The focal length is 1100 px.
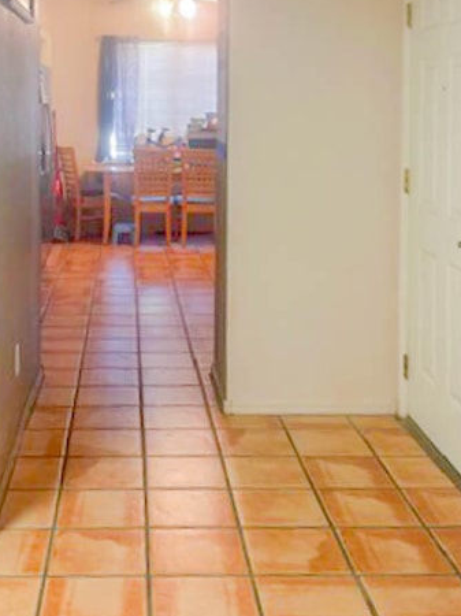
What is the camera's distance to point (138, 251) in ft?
31.7

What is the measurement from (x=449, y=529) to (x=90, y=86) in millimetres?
8474

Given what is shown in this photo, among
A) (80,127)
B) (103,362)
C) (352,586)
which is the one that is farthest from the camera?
(80,127)

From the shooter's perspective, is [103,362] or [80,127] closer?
[103,362]

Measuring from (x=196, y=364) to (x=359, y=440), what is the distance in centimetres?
145

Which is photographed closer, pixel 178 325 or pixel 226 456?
pixel 226 456

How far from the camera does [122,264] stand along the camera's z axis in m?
8.92

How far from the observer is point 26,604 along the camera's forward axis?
283cm

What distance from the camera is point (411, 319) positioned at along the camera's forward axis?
446cm

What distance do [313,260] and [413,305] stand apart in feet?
1.52

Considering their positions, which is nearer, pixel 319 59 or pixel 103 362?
pixel 319 59

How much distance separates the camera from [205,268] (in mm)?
8735

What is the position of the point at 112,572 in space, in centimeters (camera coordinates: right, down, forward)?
(-32, 72, 304)

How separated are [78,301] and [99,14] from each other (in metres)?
4.80

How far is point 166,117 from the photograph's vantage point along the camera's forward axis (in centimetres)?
1128

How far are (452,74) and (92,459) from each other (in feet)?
6.18

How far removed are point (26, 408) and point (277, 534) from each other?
4.93 ft

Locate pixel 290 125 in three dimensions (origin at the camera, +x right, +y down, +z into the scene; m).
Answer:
(0.25, -0.75, 4.50)

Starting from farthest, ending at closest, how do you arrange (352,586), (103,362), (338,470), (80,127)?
1. (80,127)
2. (103,362)
3. (338,470)
4. (352,586)

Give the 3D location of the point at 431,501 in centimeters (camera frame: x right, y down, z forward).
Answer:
(65, 63, 362)

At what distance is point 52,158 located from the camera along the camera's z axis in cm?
1012

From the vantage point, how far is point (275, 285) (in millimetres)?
4599

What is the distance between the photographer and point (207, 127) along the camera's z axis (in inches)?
426
